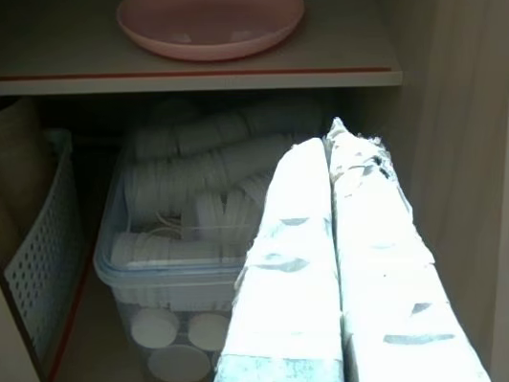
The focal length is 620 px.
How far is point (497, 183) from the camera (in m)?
0.392
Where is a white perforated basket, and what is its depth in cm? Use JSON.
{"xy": [43, 270], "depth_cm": 80.7}
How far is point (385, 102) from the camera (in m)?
0.662
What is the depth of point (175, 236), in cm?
74.2
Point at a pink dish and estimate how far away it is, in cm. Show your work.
Pixel: (213, 16)
Opposite edges: (117, 17), (301, 17)
Apparent size = 301 − 117 = 184 px
True size ≈ 19.5 cm
Distance = focal length × true size ÷ apparent size = 620 × 19.5 ÷ 184 = 65.7 cm
